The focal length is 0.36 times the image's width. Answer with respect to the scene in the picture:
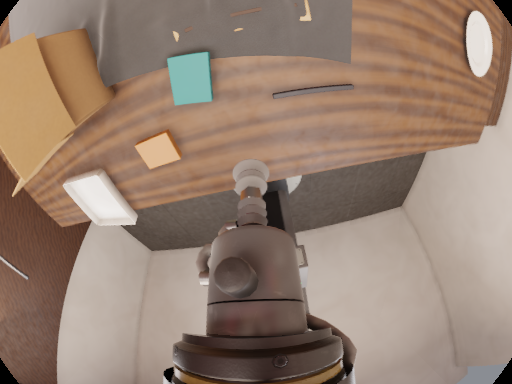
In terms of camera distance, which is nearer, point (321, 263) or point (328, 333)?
point (328, 333)

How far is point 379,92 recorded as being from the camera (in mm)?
285

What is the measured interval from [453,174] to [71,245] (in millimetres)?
3456

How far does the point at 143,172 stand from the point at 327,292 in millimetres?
1793

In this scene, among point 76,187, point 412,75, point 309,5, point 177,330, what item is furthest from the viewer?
point 177,330

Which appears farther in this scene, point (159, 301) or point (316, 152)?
point (159, 301)

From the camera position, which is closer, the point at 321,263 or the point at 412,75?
the point at 412,75

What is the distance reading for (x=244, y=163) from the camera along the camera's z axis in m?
0.12

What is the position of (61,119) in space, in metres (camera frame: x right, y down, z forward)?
(-0.261, -0.097, 0.132)

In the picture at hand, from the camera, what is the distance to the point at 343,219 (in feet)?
6.34

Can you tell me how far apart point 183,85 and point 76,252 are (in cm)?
188.2

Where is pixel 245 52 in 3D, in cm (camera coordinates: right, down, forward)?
(-1.7, -22.8, 24.0)

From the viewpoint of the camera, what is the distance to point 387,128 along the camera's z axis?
13.67 inches

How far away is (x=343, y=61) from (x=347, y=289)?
6.078ft

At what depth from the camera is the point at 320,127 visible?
352mm

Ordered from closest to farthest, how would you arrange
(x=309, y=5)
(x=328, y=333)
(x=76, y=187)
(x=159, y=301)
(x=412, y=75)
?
(x=328, y=333) → (x=309, y=5) → (x=412, y=75) → (x=76, y=187) → (x=159, y=301)

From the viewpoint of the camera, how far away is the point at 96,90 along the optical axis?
201 millimetres

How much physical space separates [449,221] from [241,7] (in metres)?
2.09

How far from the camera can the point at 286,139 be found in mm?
372

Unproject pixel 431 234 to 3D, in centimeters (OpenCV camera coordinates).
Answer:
(188.3, 45.6, 129.3)

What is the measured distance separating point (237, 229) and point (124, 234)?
8.120 feet

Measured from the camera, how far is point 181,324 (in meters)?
1.53

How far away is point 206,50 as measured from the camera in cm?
23.1
